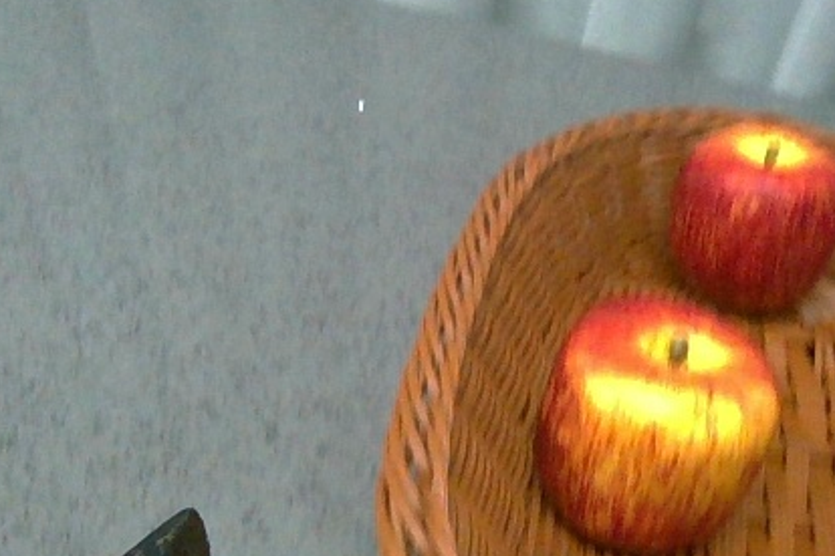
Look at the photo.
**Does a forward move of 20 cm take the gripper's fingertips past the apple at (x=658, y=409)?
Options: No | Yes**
Yes

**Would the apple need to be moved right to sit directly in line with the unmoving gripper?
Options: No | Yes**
No

